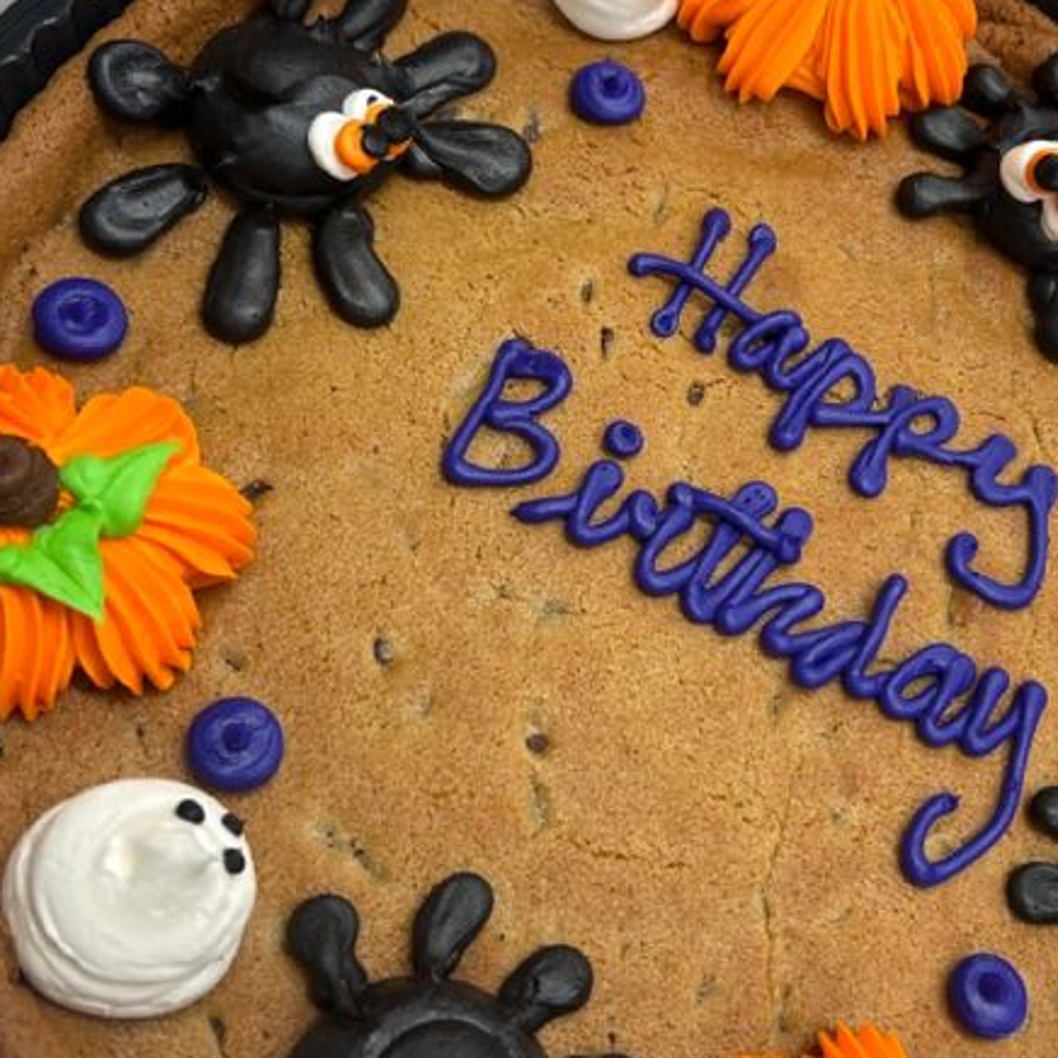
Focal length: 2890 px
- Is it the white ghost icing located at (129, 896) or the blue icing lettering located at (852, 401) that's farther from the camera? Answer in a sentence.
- Comparing the blue icing lettering located at (852, 401) and the white ghost icing located at (129, 896), the more distant object is the blue icing lettering.
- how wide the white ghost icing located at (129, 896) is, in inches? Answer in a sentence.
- From the image, the width of the white ghost icing located at (129, 896) is estimated at 1.6 in.
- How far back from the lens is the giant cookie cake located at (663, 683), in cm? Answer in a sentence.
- From the lens, the giant cookie cake located at (663, 683) is about 51.4 cm away.
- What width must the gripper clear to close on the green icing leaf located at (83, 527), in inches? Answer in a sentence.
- To grasp the green icing leaf located at (83, 527), the gripper must open about 0.7 in.
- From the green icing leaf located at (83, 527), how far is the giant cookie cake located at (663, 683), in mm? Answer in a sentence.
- The vector from the green icing leaf located at (83, 527) to the giant cookie cake located at (663, 683) has a length of 108 mm.
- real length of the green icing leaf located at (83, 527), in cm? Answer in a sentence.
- The longest measurement of the green icing leaf located at (83, 527) is around 3.2 cm.
